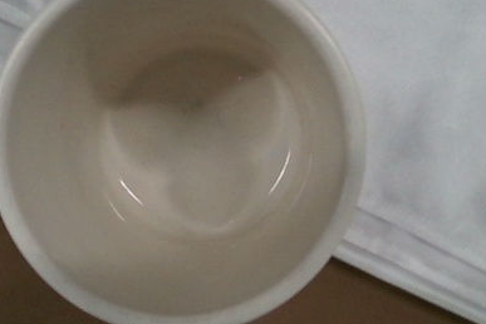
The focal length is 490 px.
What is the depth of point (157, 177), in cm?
18.6
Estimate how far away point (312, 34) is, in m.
0.12
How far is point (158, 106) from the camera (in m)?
0.18
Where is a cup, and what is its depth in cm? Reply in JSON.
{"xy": [176, 123], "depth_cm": 18.5}
